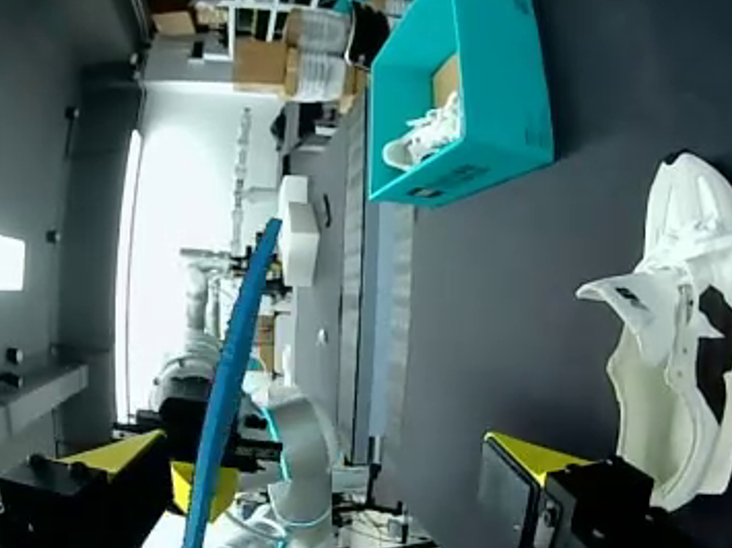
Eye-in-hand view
the spot at x=609, y=163/the spot at x=106, y=285 closer to camera	The spot at x=609, y=163
distance from the spot at x=221, y=213 to the spot at x=493, y=262	4.29 metres
direct distance the spot at x=54, y=62–the spot at x=609, y=163	5.00 metres
estimated 3D distance, the spot at x=106, y=285 to the spot at x=13, y=7	3.16 metres
camera range to the spot at x=56, y=425	3.86 metres
the spot at x=13, y=7 depth value	2.24 metres
